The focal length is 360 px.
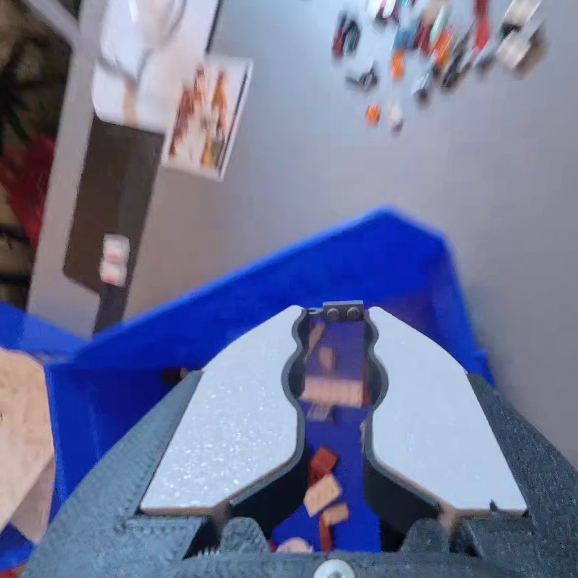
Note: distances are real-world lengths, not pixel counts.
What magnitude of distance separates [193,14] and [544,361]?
42.5cm

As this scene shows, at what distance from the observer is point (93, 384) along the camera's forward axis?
30.7 cm

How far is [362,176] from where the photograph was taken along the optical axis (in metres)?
0.274

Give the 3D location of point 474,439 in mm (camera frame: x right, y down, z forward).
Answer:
(39, 32, 68)

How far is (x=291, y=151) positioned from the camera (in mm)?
314

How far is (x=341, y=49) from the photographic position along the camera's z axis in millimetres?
294

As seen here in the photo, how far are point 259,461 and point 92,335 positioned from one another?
43.7 centimetres

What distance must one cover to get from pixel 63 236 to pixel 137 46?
0.755 ft

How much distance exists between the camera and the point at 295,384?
102mm

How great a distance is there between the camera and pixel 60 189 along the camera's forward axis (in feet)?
1.675

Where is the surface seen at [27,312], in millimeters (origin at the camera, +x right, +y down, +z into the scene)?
(-342, 40, 535)

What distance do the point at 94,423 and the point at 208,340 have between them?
0.115m

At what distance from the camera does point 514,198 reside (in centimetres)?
21.3

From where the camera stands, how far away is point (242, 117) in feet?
1.143

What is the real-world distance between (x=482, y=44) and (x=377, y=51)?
0.243 feet

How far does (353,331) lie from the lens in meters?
0.260

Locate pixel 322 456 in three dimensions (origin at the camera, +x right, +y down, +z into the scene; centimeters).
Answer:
(2.6, 12.7, 25.4)
